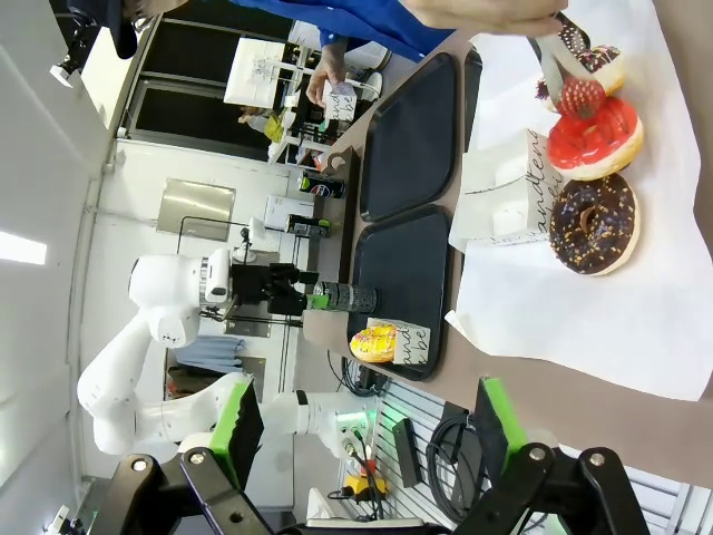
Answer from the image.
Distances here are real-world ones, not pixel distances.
The spot at x=582, y=365 and the spot at x=469, y=115 are 38.6 cm apart.
The additional distance from the camera to the spot at x=30, y=174, beyond the spot at x=579, y=276, is 195.6 cm.
In this image, the depth of the spot at x=469, y=115 is roughly 53.9 cm.
The range from the camera to the spot at x=585, y=108 is 26.0 cm.
With the spot at x=582, y=365 set to zero depth, the spot at x=75, y=117 sits at 240.8 cm.
The 3D distance between the spot at x=579, y=276 and the spot at x=30, y=174 comes to 342.2 cm.
The range from the camera to the spot at x=195, y=174 is 403.8 cm.
